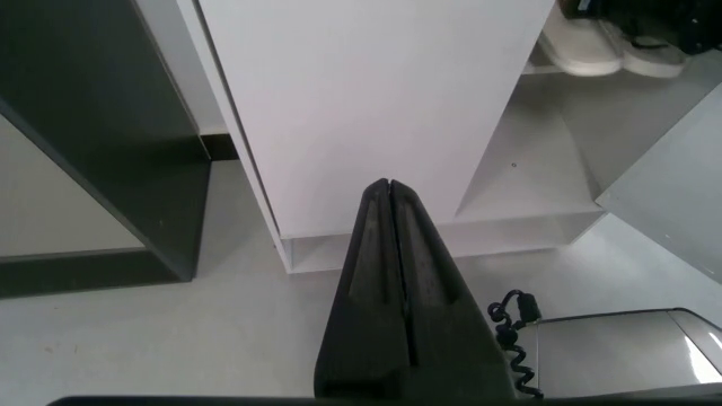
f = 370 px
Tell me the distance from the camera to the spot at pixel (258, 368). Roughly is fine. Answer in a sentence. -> The distance from the camera to the spot at pixel (258, 368) is 480mm.
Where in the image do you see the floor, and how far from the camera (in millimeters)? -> (169, 327), 503mm
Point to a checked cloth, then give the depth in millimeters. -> I can't see the checked cloth here.
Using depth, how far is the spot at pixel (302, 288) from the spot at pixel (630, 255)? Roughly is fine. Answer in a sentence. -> The estimated distance from the spot at pixel (630, 255) to the spot at pixel (302, 288) is 511mm.
